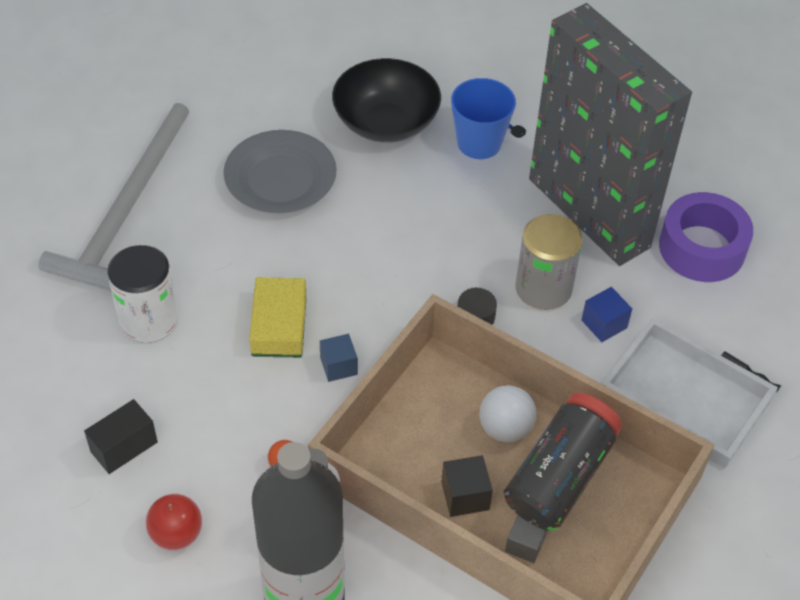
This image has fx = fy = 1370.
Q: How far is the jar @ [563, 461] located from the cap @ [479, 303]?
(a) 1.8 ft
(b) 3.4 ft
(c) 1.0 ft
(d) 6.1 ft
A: (c)
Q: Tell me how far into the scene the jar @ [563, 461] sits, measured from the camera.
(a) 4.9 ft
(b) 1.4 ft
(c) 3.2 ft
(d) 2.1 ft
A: (a)
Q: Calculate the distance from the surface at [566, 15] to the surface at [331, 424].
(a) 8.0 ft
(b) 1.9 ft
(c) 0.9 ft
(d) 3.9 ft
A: (b)
